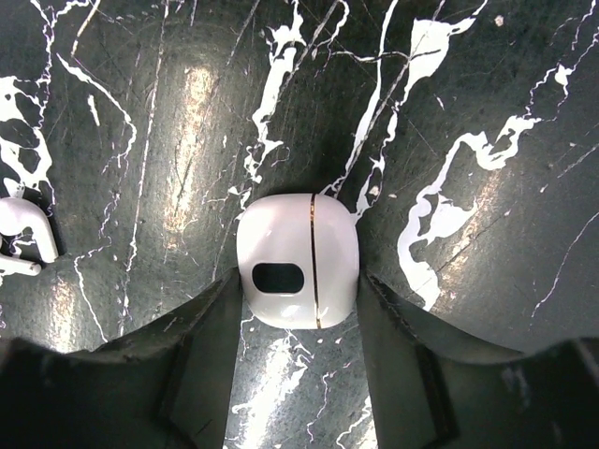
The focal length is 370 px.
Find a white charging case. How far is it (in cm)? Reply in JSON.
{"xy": [298, 259], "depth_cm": 13.0}
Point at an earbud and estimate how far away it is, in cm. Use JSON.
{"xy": [20, 214], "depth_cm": 15.1}
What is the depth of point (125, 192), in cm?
15.1
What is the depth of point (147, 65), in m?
0.132
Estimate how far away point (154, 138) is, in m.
0.141
